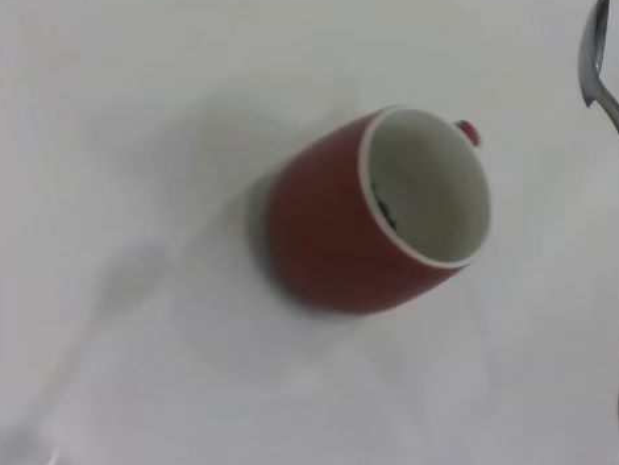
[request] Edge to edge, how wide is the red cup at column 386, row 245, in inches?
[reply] The red cup at column 386, row 245: about 4.3 in.
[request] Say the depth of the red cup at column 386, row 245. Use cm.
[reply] 34.1 cm from the camera.
